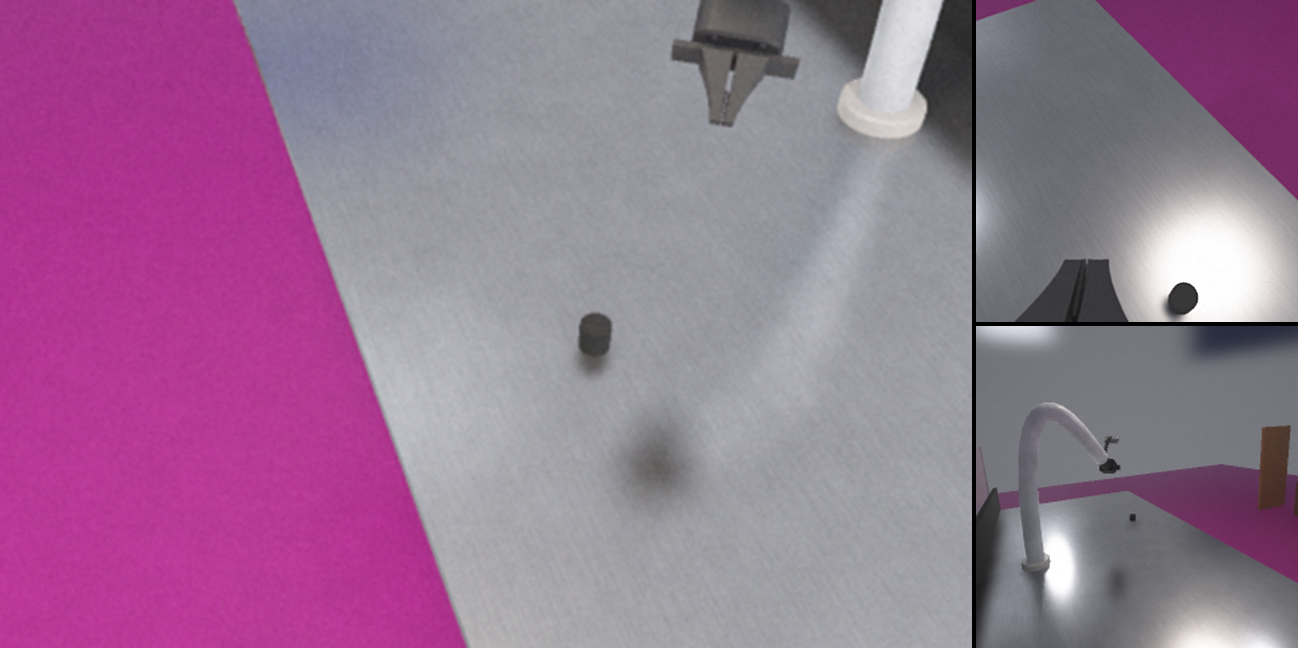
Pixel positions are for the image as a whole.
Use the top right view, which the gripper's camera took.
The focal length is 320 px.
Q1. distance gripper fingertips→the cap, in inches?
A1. The cap is 8.6in away.

